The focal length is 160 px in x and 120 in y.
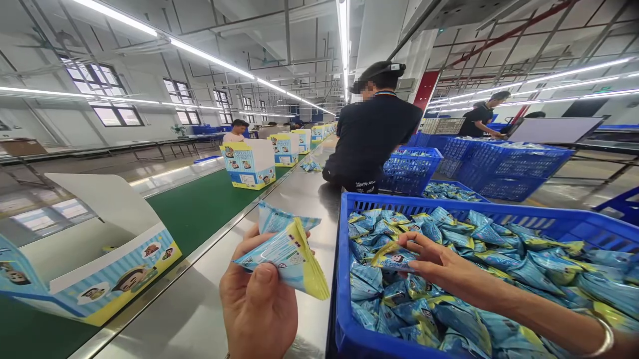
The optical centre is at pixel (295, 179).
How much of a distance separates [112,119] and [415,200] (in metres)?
7.155

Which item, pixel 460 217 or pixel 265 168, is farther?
pixel 265 168

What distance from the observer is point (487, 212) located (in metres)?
0.494

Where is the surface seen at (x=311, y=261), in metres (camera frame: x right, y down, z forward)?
(0.013, 0.086, 0.123)

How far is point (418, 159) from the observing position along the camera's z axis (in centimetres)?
107.9

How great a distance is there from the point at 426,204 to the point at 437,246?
0.347 meters

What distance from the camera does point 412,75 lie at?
1673 millimetres

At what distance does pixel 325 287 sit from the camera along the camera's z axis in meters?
0.113

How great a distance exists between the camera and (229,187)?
111.4cm

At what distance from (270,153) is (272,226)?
82.4cm

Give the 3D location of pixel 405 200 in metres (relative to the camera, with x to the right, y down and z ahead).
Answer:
(0.381, 0.099, 0.541)

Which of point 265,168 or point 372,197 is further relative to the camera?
point 265,168

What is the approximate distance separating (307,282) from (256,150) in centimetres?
81.9

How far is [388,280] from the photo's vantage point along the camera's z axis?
398mm

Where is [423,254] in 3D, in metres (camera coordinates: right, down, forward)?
(0.223, 0.172, 0.270)

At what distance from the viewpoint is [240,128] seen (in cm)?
217.7

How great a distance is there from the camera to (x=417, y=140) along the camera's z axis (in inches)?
130.15

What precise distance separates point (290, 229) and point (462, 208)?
2.147 feet

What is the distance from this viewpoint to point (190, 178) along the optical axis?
123.1cm

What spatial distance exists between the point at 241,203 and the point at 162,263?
1.807 ft

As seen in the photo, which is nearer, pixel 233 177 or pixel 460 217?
pixel 460 217
